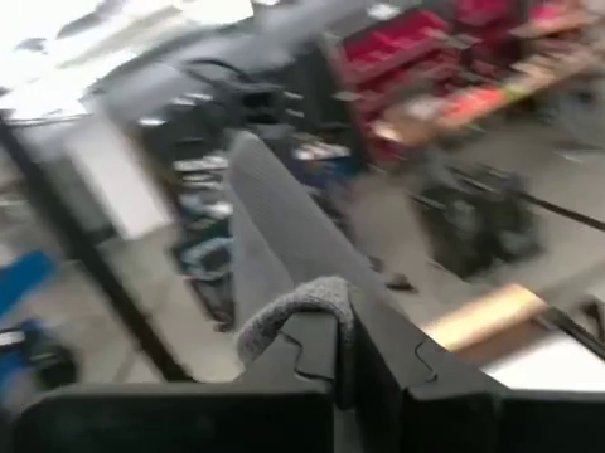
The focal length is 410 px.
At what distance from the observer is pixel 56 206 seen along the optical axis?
2.086ft

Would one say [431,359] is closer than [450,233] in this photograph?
Yes

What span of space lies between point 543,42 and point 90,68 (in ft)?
13.73

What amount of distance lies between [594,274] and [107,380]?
11.564 feet

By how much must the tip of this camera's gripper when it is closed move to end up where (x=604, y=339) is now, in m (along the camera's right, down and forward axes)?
(0.552, 0.191, 0.640)

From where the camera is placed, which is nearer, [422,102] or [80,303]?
[422,102]

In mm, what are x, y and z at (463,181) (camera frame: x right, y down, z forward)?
(986, -275, 2492)

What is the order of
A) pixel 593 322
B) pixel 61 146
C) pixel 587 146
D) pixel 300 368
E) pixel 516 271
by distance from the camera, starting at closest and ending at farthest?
pixel 300 368
pixel 593 322
pixel 516 271
pixel 587 146
pixel 61 146

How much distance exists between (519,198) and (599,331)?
5.289 ft

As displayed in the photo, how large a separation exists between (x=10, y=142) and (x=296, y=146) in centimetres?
45.2

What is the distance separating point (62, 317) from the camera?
430.9cm

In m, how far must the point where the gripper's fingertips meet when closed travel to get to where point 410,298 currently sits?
2.52

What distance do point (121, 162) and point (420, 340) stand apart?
5059mm

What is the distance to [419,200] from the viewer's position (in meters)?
2.57

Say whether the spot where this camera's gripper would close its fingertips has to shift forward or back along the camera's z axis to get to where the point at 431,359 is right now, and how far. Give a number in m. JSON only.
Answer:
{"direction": "back", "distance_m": 0.044}

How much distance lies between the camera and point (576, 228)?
7.828 ft

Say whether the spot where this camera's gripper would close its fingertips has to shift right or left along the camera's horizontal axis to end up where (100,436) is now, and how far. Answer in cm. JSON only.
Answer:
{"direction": "left", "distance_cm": 2.9}

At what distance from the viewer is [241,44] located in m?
4.25

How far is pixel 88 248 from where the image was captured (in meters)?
0.67

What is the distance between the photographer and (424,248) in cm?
295.9

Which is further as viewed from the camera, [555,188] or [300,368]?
[555,188]

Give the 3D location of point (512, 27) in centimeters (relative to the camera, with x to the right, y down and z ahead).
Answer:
(178.1, -169.6, 342.7)

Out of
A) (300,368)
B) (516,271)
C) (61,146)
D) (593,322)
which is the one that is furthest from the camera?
(61,146)

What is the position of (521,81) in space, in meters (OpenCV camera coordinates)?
(1.615, -1.075, 2.984)

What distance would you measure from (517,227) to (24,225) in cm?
459.4

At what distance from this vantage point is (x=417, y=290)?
2.55m

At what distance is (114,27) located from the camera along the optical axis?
4042 mm
